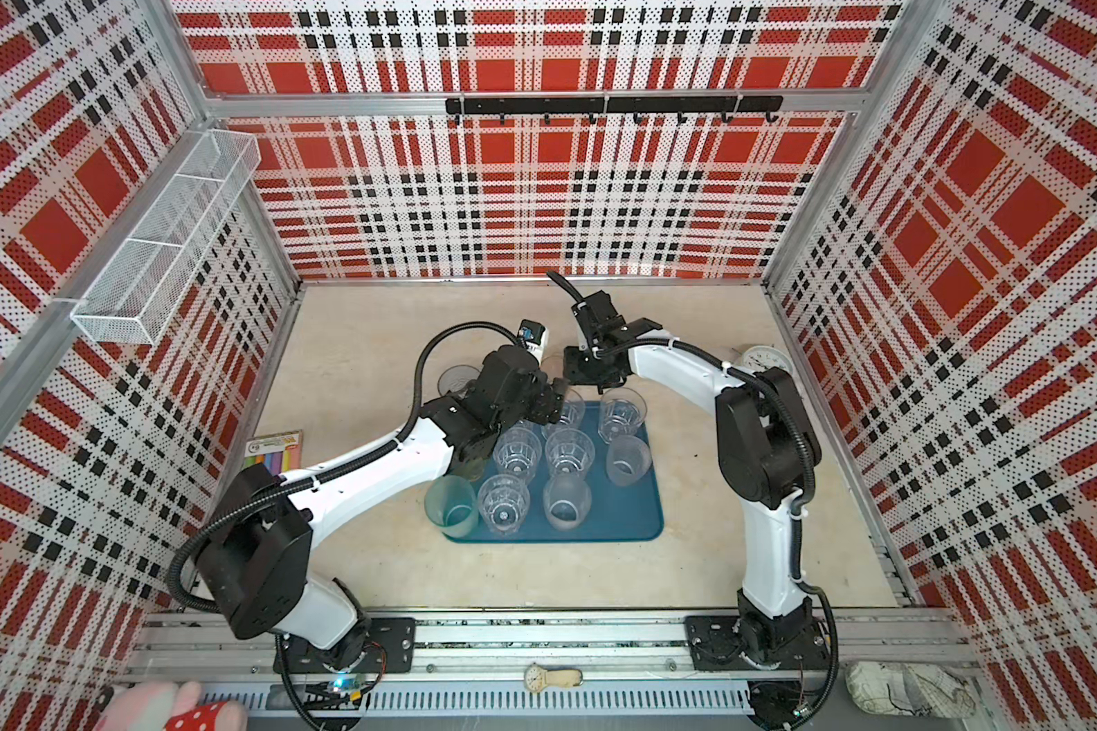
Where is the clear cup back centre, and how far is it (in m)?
(567, 455), 0.929 m
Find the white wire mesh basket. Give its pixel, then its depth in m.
(129, 300), 0.692 m
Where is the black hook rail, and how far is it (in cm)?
(546, 106), 89.3 cm
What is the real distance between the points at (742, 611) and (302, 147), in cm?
107.7
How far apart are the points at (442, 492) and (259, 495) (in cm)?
43.3
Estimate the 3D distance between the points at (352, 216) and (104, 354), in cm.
56.3
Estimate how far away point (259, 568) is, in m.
0.421
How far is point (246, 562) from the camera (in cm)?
44.9
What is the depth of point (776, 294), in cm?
125.4
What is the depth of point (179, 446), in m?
0.863
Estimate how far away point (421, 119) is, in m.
0.959
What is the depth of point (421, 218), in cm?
114.9
